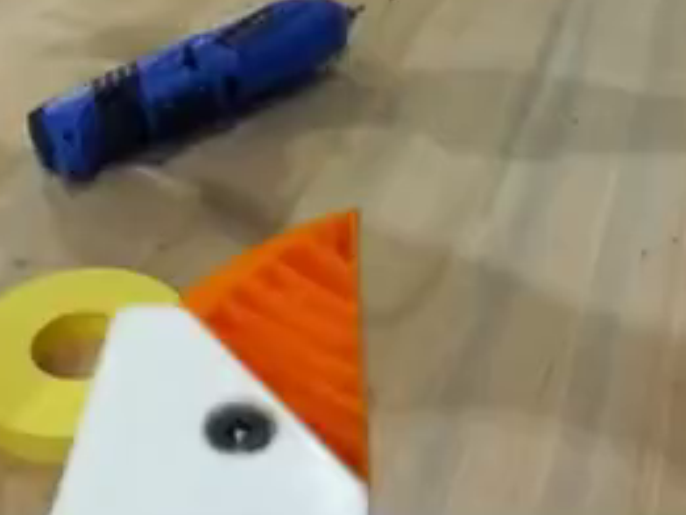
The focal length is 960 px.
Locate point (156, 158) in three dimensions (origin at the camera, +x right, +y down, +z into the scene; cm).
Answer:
(-9.7, -5.1, 49.5)

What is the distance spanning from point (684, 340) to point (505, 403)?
93mm

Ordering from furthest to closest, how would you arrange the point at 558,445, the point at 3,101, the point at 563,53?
the point at 563,53
the point at 3,101
the point at 558,445

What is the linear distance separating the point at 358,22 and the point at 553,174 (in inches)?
7.75

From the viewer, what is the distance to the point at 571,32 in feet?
2.112

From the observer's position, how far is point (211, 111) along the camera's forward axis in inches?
20.09

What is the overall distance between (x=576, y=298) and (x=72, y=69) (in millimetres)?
322

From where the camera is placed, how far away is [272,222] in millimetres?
460

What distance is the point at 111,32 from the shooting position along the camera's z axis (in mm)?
600

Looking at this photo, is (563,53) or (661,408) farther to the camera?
(563,53)

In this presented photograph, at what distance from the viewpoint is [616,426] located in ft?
1.236

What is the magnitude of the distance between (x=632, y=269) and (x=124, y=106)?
0.259 meters

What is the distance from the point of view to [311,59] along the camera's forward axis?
0.548 meters

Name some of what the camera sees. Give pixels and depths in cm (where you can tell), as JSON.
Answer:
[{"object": "yellow ring disc", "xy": [53, 353]}, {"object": "blue screwdriver", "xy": [185, 90], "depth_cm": 49.3}]

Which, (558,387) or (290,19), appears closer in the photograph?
(558,387)

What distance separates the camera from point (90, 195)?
468 millimetres

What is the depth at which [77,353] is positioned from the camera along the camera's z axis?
0.383 m

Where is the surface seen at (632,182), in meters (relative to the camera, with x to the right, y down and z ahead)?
(0.154, -0.040, 0.506)
